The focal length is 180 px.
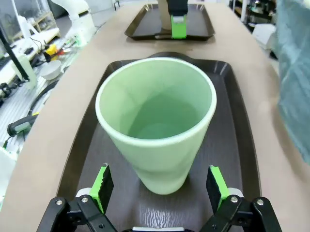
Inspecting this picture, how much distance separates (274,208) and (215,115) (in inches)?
7.44

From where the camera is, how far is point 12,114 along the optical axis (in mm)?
589

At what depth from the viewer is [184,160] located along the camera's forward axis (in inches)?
5.16

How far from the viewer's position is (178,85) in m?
0.155

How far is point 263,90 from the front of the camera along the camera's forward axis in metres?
0.330

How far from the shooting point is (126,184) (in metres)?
0.239

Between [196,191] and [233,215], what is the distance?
150 mm

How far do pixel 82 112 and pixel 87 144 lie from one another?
0.090 meters

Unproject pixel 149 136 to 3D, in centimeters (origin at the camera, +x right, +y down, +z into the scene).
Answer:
(-0.9, 1.9, 20.2)

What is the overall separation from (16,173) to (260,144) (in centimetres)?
46.1

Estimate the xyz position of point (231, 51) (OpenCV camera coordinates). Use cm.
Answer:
(20.3, -18.9, 43.1)

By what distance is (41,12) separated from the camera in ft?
7.796

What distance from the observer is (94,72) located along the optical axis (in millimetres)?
425

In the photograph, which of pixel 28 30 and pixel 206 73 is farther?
pixel 28 30

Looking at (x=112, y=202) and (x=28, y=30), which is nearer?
(x=112, y=202)

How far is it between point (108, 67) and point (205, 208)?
34.1 centimetres

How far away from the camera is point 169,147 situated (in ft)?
0.338

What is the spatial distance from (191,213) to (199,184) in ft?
0.141

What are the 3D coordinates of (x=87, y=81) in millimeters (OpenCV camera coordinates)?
(-170, -95, 405)

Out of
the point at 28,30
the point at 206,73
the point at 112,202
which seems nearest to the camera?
the point at 112,202

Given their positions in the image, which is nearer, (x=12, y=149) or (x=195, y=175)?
(x=195, y=175)

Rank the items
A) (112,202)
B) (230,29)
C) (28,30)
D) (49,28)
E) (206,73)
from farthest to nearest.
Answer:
(49,28) → (28,30) → (230,29) → (206,73) → (112,202)

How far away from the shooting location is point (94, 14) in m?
3.511
